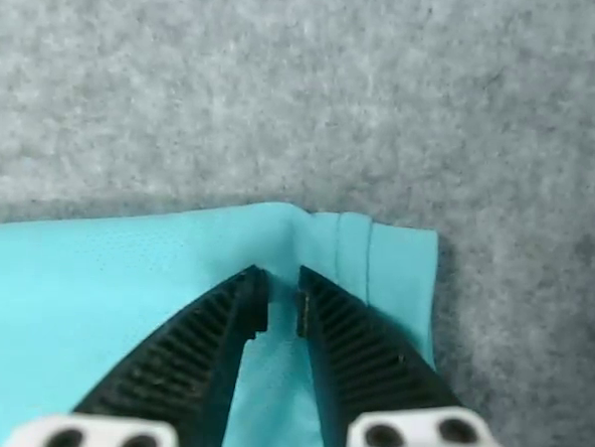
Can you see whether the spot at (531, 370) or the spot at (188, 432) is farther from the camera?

The spot at (531, 370)

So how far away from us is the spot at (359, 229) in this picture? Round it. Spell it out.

Five inches

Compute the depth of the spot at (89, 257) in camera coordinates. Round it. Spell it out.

Five inches

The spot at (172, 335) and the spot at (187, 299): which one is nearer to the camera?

The spot at (172, 335)

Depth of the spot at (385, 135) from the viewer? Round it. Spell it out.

Five inches

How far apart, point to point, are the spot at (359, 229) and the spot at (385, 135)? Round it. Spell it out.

One inch

